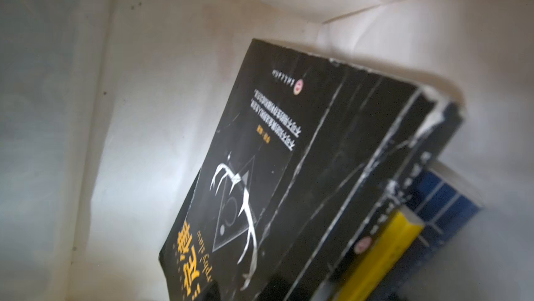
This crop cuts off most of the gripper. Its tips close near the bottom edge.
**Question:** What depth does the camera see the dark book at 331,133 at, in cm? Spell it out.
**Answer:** eight centimetres

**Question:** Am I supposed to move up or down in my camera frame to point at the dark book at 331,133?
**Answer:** up

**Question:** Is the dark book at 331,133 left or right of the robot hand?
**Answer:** right

